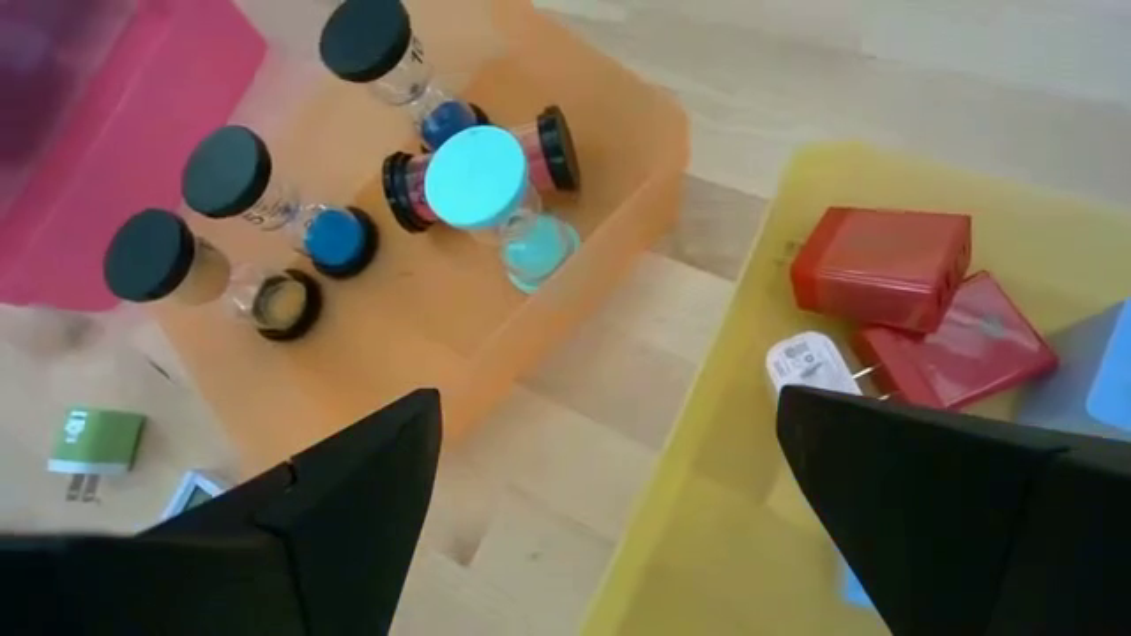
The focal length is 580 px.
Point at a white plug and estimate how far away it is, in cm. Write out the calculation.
Position in the image: (813, 368)
Opposite edges: (765, 365), (845, 362)
Size in the image = √((845 - 765)² + (365 - 362)²) = 80 px
Physical size ≈ 2.9 cm
Distance from the camera = focal length × physical size / size in the image = 580 × 2.9 / 80 = 21.0 cm
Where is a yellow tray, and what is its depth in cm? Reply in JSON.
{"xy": [709, 477], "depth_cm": 26.6}
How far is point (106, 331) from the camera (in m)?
0.402
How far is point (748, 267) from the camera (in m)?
0.287
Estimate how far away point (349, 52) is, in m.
0.266
